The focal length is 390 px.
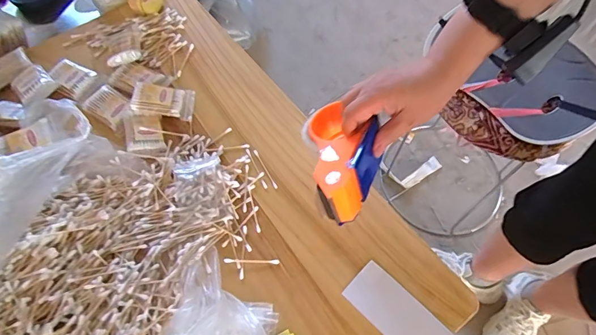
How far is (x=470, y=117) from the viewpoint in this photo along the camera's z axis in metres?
0.728

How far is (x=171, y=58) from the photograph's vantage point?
68.9 centimetres

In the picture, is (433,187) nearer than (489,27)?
No

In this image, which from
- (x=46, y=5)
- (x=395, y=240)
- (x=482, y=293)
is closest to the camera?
(x=395, y=240)

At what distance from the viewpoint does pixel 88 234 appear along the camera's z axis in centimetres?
50.7

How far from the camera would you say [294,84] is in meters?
1.305

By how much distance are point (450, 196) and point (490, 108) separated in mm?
460

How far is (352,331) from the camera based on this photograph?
0.487 metres

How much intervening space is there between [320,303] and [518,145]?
0.466 meters

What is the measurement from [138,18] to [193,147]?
11.89 inches

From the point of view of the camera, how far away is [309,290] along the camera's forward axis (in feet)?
1.670

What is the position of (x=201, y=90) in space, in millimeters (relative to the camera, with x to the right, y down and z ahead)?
(-162, -129, 660)

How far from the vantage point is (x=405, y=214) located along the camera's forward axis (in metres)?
1.110

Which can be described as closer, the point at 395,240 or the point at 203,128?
the point at 395,240

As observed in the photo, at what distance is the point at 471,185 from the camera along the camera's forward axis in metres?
1.153

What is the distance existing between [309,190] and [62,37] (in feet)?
1.786

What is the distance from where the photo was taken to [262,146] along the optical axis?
611 mm

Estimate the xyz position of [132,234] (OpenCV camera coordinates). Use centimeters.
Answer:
(-21.8, 8.9, 51.7)

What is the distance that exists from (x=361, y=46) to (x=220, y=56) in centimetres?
83.0

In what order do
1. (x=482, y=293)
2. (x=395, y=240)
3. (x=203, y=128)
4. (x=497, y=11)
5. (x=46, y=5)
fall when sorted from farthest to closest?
(x=482, y=293) → (x=46, y=5) → (x=203, y=128) → (x=395, y=240) → (x=497, y=11)

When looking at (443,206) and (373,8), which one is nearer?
(443,206)

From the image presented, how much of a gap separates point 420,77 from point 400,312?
28.8 cm

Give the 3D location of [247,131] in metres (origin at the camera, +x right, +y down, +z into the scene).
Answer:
(-0.080, -0.058, 0.625)
